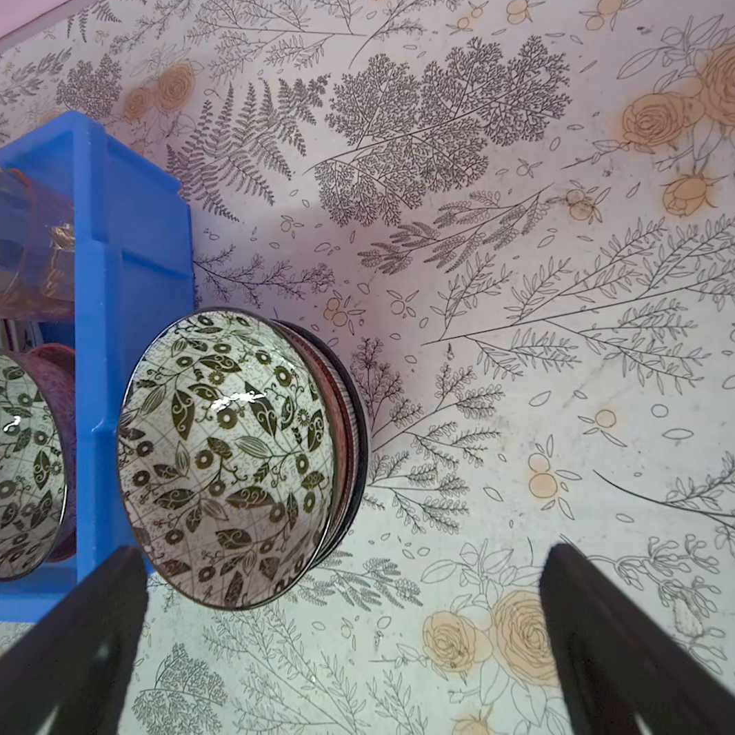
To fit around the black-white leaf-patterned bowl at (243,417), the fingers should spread 11.8 centimeters.
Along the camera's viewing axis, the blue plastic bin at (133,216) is 27.9 centimeters out.
